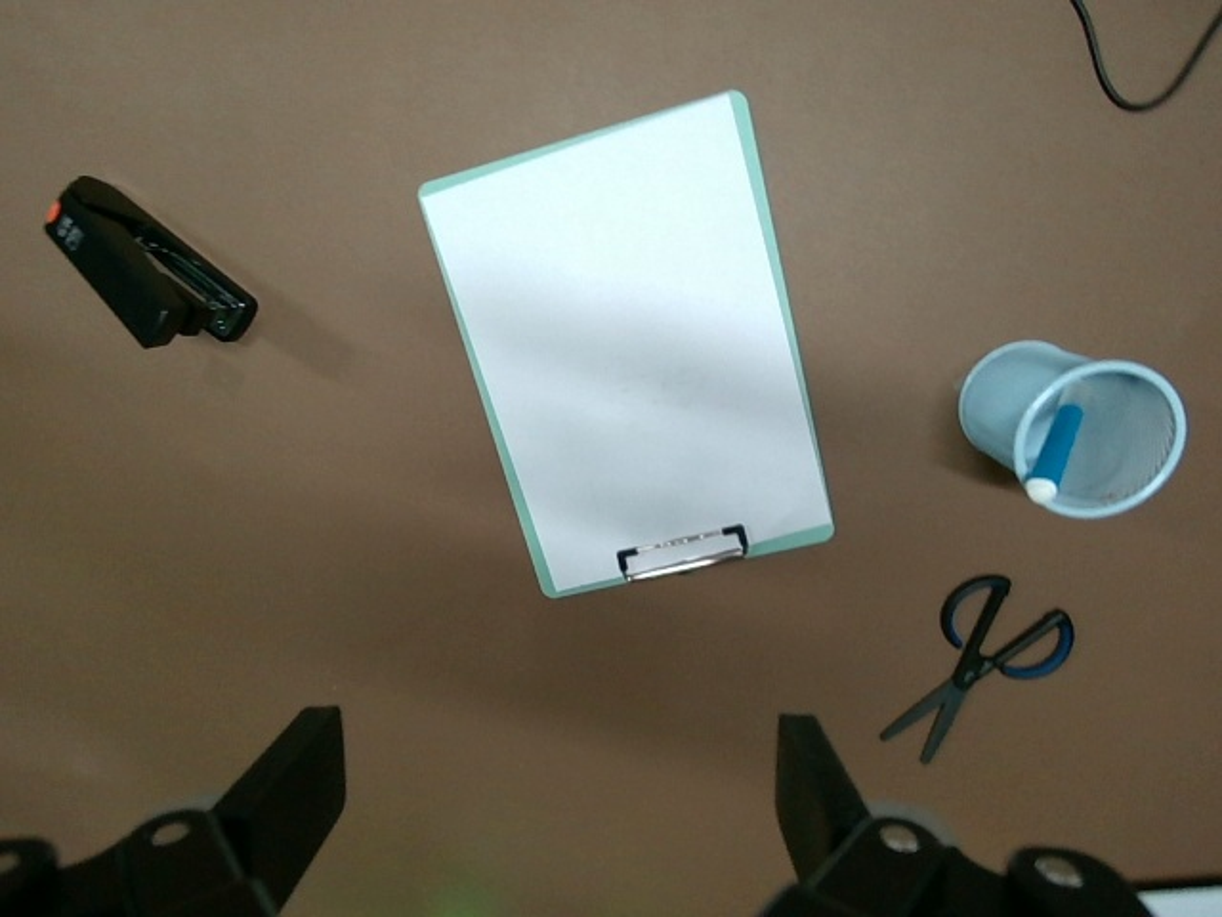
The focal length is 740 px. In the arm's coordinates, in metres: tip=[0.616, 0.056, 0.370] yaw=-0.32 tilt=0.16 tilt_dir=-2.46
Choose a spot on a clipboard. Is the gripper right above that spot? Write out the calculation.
Clipboard: at (627, 342)
Going straight down, the gripper lands at: (640, 415)
Gap right in the image ≈ -0.008 m
Gap up in the image ≈ 0.051 m
Image right, in the arm's axes = (cos(yaw), sin(yaw)) = (cos(-0.32), sin(-0.32)) = (0.949, -0.315)
Image up, in the arm's axes = (-sin(yaw), cos(yaw)) = (0.315, 0.949)
Move = gap right × image right + gap up × image up = -0.008 × (0.949, -0.315) + 0.051 × (0.315, 0.949) = (0.008, 0.051) m
Goal = tip + move = (0.616, 0.056) + (0.008, 0.051) = (0.624, 0.107) m
Length of the move = √(0.008² + 0.051²) = 0.052 m
Lined up (within 0.02 m)? 0.052 ≥ 0.02, so no
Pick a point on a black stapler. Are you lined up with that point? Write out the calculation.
Black stapler: at (144, 285)
Going straight down, the gripper lands at: (640, 415)
Gap right in the image ≈ -0.297 m
Gap up in the image ≈ 0.094 m
Image right, in the arm's axes = (cos(yaw), sin(yaw)) = (cos(-0.32), sin(-0.32)) = (0.949, -0.315)
Image up, in the arm's axes = (-sin(yaw), cos(yaw)) = (0.315, 0.949)
Move = gap right × image right + gap up × image up = -0.297 × (0.949, -0.315) + 0.094 × (0.315, 0.949) = (-0.252, 0.183) m
Goal = tip + move = (0.616, 0.056) + (-0.252, 0.183) = (0.364, 0.239) m
Length of the move = √((-0.252)² + 0.183²) = 0.311 m
Lined up (within 0.02 m)? 0.311 ≥ 0.02, so no
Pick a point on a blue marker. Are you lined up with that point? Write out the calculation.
Blue marker: at (1053, 451)
Going straight down, the gripper lands at: (640, 415)
Gap right in the image ≈ 0.242 m
Gap up in the image ≈ -0.004 m
Image right, in the arm's axes = (cos(yaw), sin(yaw)) = (cos(-0.32), sin(-0.32)) = (0.949, -0.315)
Image up, in the arm's axes = (-sin(yaw), cos(yaw)) = (0.315, 0.949)
Move = gap right × image right + gap up × image up = 0.242 × (0.949, -0.315) + (-0.004) × (0.315, 0.949) = (0.228, -0.080) m
Goal = tip + move = (0.616, 0.056) + (0.228, -0.080) = (0.844, -0.024) m
Length of the move = √(0.228² + (-0.080)²) = 0.242 m
Lined up (within 0.02 m)? 0.242 ≥ 0.02, so no
